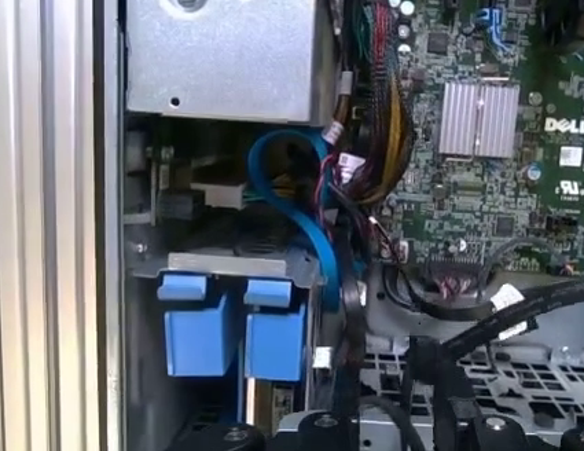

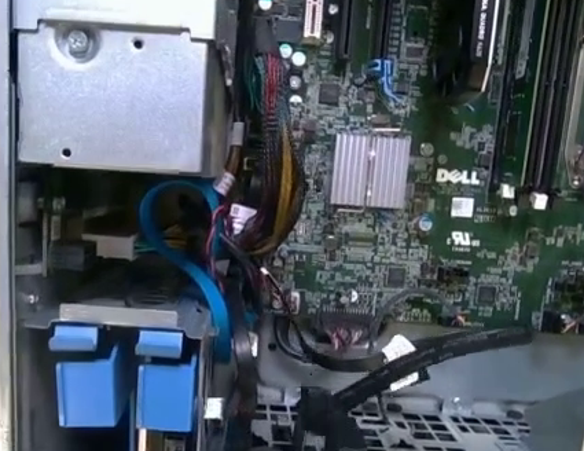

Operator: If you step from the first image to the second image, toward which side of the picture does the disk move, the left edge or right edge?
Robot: left edge
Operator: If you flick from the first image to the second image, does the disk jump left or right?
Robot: left
